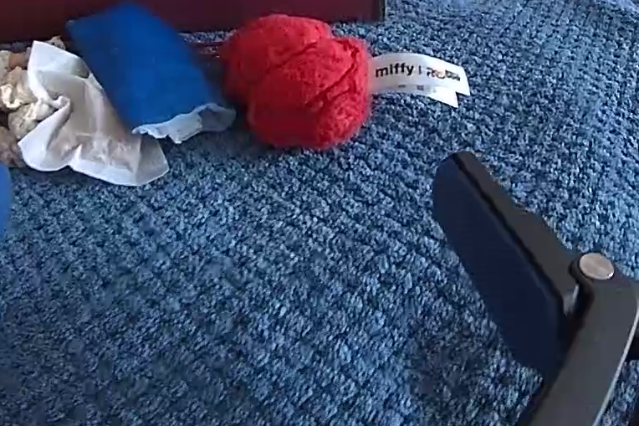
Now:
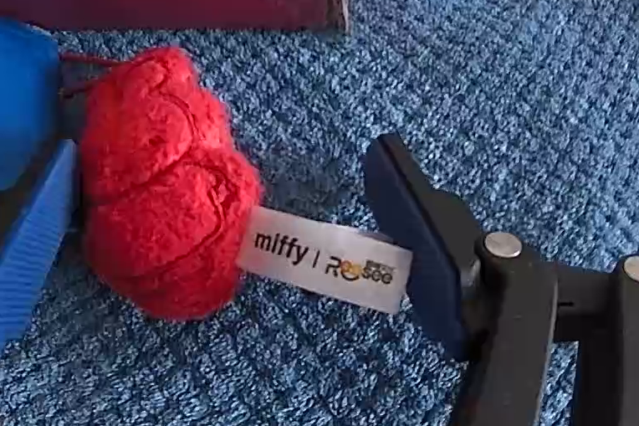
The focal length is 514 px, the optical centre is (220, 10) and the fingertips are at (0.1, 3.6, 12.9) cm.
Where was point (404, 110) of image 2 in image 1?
[432, 48]
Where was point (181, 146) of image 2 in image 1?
[316, 36]
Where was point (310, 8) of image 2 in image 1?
out of view
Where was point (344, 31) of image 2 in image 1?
[382, 19]
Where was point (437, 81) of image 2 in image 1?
[448, 34]
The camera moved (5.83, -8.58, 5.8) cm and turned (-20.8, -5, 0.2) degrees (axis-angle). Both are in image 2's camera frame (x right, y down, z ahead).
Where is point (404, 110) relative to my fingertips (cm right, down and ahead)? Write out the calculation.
In image 1: (432, 48)
Lens distortion: large, but it has little effect on this depth
Without the rotation = (432, 48) rotated by (20.8, 5, -0.2) degrees = (497, -146)
Shift in y = -146 - 110 = -256 px
Pixels from centre = -146 - 10 = -156 px
Depth = (focal length * move down - pixels from centre * move ahead) / shift = (514 * (-8.58) - (-156) * 5.8) / (-256) = (-4410.12 - (-904.8)) / (-256) = -3505.32 / (-256) = 13.7 cm
Right of the camera: about 5.2 cm
Down from the camera: about 2.8 cm
From the fingertips = (right, down, depth) - fingertips = (5.2, 2.8, 13.7) - (0.1, 3.6, 12.9) = (5.1, -0.8, 0.8) cm
Between the fingers? no
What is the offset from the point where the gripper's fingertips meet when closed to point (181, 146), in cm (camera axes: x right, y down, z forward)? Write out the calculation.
In image 1: (316, 36)
Lens distortion: small
Without the rotation = (316, 36) rotated by (20.8, 5, -0.2) degrees = (370, -158)
Shift in y = -158 - 146 = -304 px
Pixels from centre = -158 - 10 = -168 px
Depth = (focal length * move down - pixels from centre * move ahead) / shift = (514 * (-8.58) - (-168) * 5.8) / (-304) = (-4410.12 - (-974.4)) / (-304) = -3435.72 / (-304) = 11.3 cm
Right of the camera = (x - centre x) * depth / focal length = (181 - 220) * 11.3 / 514 = -0.9 cm
Down from the camera = (y - centre y) * depth / focal length = (146 - 10) * 11.3 / 514 = 3.0 cm
From the fingertips = (right, down, depth) - fingertips = (-0.9, 3.0, 11.3) - (0.1, 3.6, 12.9) = (-1.0, -0.6, -1.6) cm
Between the fingers? yes
